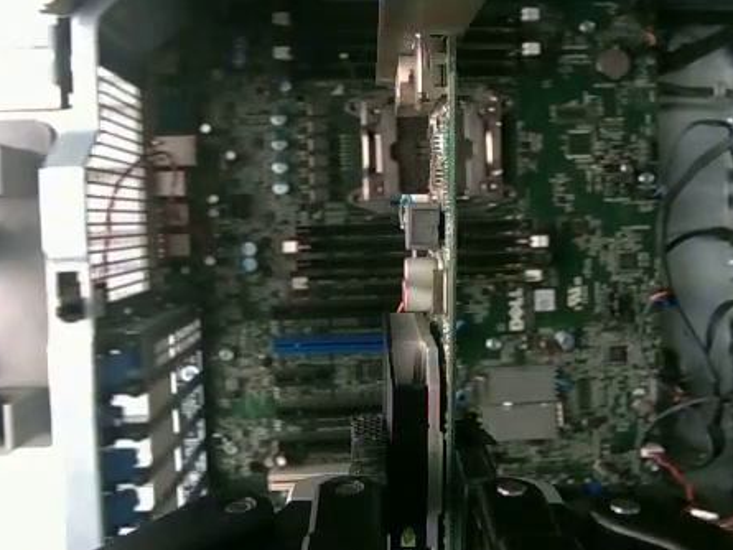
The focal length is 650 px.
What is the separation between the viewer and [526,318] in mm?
403

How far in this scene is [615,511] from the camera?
0.099 metres

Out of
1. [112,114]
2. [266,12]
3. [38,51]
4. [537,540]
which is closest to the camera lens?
[537,540]

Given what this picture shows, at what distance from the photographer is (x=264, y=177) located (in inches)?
15.56

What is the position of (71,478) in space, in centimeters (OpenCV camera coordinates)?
(-11.3, 7.8, 25.6)

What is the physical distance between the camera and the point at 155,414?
0.312 metres

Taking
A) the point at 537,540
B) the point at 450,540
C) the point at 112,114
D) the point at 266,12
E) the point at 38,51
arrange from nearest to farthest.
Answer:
the point at 537,540
the point at 450,540
the point at 112,114
the point at 266,12
the point at 38,51

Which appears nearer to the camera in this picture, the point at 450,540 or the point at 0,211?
the point at 450,540

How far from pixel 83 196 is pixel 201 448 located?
0.201m

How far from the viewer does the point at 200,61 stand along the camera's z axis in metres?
0.389

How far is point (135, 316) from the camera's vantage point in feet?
1.078

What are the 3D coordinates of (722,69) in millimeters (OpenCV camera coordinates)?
(233, -134, 406)

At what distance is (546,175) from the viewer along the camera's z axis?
39.6 cm

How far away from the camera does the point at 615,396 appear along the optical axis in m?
0.407

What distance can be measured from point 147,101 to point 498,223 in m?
0.217

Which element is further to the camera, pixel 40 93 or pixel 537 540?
pixel 40 93

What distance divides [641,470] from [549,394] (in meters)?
0.081

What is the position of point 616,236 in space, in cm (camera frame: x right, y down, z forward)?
(15.7, -2.4, 39.9)

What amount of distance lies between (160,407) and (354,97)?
0.682ft

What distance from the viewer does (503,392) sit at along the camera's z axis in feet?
1.314

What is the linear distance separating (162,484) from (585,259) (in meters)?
0.272

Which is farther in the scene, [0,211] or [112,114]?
[0,211]

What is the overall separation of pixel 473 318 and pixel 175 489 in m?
0.195
